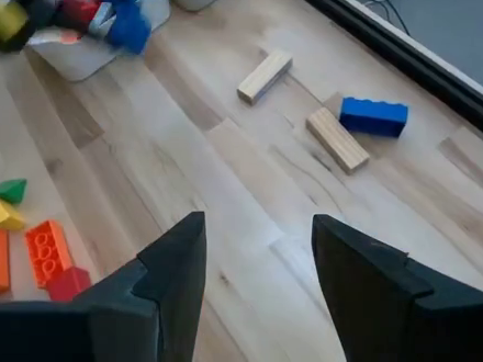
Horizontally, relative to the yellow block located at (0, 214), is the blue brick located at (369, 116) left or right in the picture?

right

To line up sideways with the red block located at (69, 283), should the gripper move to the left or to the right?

left

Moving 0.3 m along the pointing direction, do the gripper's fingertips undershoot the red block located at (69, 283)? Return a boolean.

false

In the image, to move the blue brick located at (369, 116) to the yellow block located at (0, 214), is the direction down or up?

down

